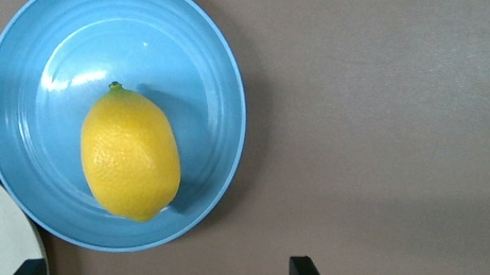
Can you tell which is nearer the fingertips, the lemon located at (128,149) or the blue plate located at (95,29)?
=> The lemon
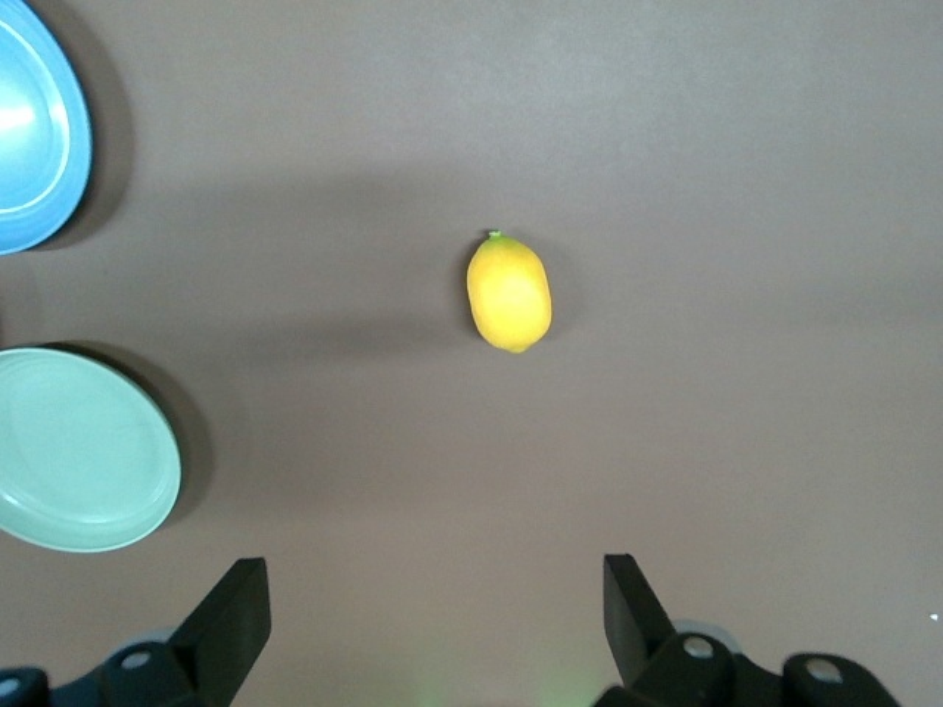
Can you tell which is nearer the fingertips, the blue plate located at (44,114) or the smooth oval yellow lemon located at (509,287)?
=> The smooth oval yellow lemon
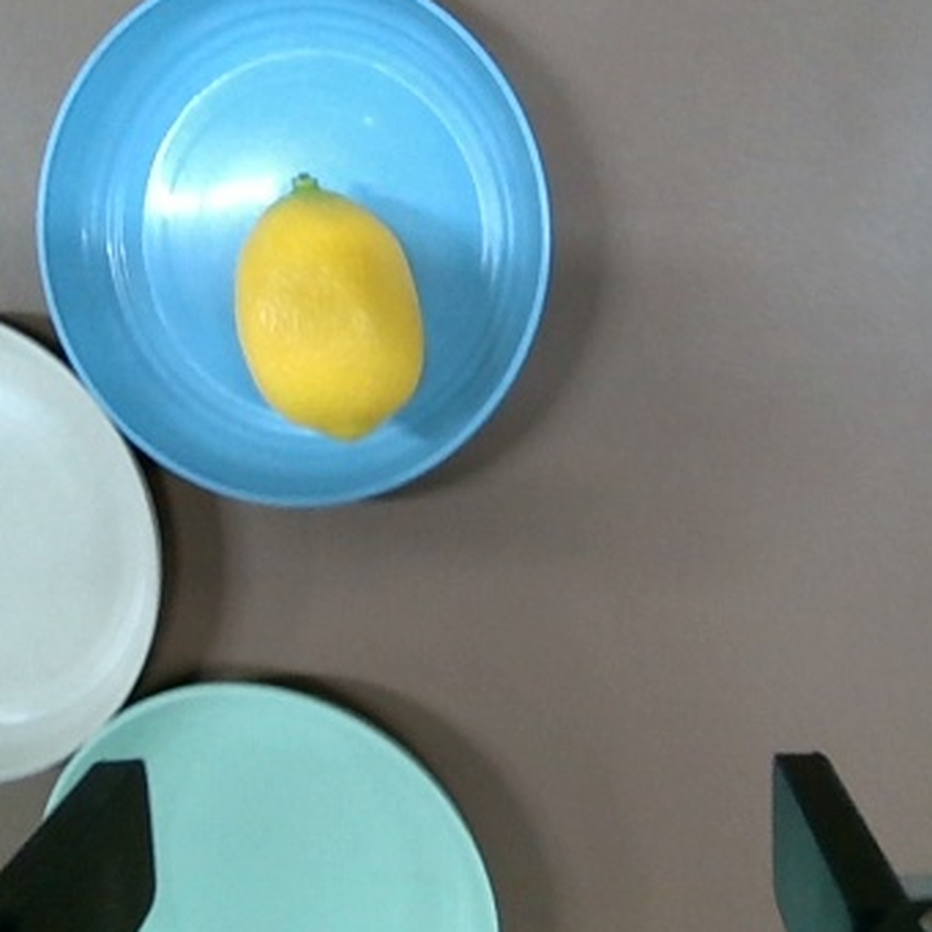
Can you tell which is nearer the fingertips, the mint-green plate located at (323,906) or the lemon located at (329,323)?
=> The lemon
